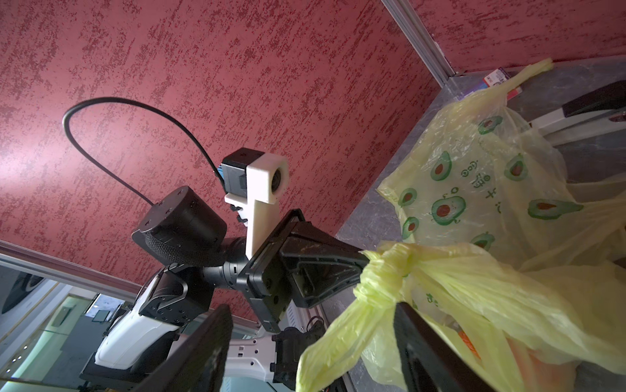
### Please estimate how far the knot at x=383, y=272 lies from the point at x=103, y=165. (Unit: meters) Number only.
0.665

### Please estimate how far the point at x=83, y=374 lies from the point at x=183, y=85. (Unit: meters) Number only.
0.517

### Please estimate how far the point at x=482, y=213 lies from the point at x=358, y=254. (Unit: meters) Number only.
0.348

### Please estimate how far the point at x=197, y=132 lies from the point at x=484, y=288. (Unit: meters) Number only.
0.603

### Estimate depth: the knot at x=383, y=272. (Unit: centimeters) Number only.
14.9

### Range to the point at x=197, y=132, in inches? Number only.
21.8

